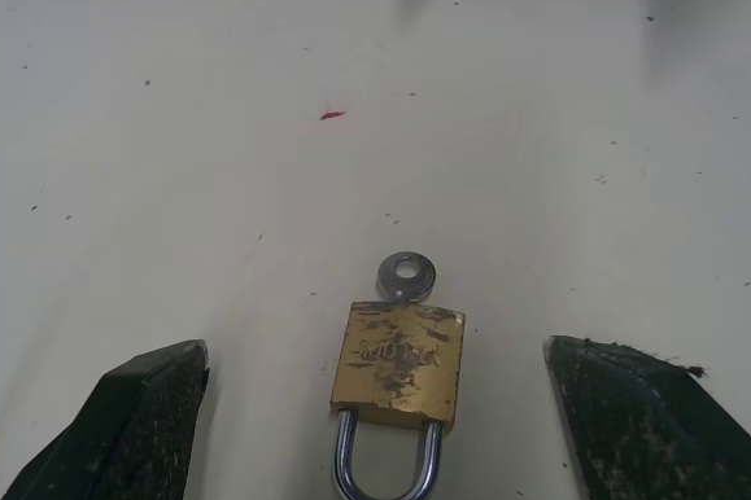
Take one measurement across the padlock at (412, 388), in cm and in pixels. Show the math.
Physical span: about 2.2 cm
Edges: (335, 374), (455, 397)
Apparent span = sqrt((455 - 335)^2 + (397 - 374)^2) = 122 px
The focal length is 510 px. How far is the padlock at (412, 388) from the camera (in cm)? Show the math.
Depth = focal length * physical span / apparent span = 510 * 2.2 / 122 = 9.2 cm
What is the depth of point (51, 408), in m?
0.11
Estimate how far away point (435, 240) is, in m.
0.12
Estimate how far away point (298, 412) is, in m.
0.10
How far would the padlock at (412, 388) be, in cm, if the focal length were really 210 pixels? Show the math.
Depth = focal length * physical span / apparent span = 210 * 2.2 / 122 = 3.8 cm
